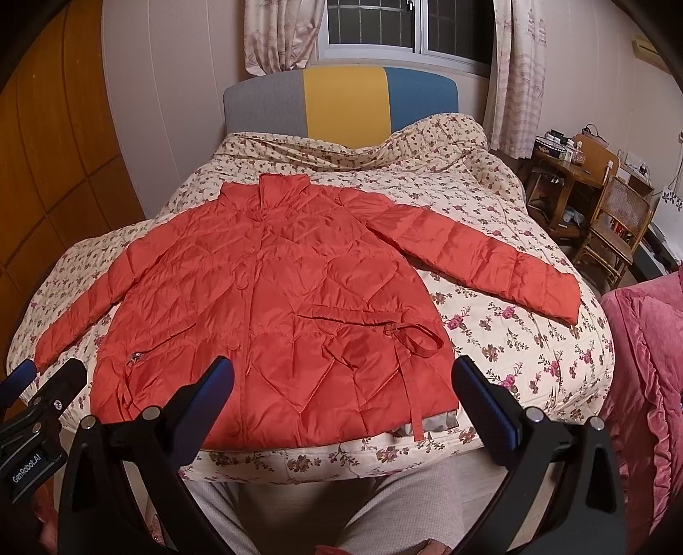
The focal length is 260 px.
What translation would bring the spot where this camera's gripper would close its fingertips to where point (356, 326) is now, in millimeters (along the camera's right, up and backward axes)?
(18, -9, -181)

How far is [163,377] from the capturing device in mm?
258

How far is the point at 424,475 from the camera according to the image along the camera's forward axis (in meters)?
0.265

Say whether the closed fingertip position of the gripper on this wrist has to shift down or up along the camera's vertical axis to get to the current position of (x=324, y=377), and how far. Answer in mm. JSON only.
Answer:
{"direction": "down", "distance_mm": 54}

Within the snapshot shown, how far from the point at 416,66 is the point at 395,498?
69.69 inches

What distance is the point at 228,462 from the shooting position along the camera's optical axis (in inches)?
8.86

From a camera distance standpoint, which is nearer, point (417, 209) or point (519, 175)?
point (417, 209)

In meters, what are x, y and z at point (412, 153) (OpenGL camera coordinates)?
(0.342, 0.637, -1.117)

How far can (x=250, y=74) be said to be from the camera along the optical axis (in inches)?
41.00

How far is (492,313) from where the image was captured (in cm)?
37.2

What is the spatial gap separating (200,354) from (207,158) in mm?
1574

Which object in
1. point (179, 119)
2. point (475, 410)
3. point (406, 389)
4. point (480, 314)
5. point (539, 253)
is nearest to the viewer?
point (475, 410)

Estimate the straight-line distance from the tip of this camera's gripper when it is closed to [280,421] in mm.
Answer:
143

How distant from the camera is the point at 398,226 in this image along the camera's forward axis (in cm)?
48.0

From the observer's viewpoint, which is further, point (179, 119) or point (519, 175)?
point (519, 175)

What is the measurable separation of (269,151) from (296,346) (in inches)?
41.45

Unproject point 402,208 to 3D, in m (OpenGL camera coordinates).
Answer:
(0.133, 0.169, -0.541)

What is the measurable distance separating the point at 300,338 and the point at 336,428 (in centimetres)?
11.2

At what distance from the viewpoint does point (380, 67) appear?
3.132 ft

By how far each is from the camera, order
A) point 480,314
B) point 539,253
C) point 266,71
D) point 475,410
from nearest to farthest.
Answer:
point 475,410 < point 480,314 < point 539,253 < point 266,71

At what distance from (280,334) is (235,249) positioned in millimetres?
205

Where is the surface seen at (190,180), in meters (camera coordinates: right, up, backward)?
(-0.587, 0.418, -0.864)

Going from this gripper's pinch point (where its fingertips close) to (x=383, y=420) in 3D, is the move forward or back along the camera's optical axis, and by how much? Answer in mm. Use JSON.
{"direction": "forward", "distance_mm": 91}

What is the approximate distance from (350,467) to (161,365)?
0.832 ft

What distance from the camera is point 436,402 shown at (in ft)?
0.778

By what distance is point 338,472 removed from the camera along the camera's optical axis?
0.237m

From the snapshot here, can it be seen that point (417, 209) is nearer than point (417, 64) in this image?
Yes
